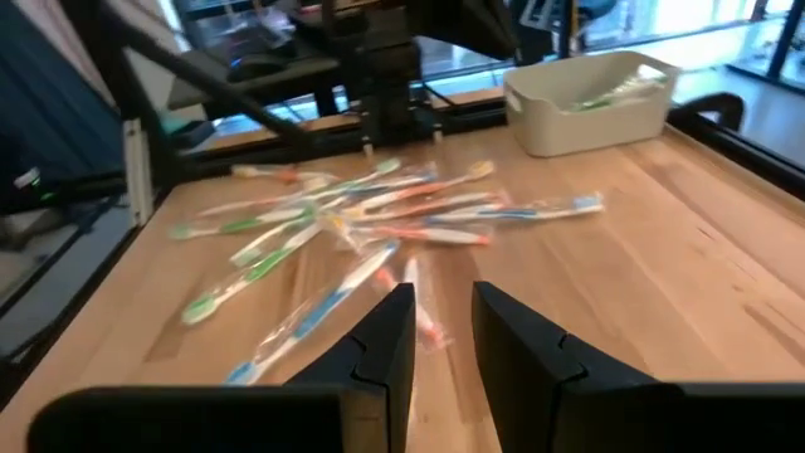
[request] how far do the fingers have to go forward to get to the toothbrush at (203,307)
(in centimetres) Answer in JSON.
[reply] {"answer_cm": 23.0}
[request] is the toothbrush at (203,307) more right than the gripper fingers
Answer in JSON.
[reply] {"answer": false}
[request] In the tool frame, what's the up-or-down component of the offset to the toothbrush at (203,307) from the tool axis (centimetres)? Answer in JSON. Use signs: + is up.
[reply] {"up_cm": -14.8}
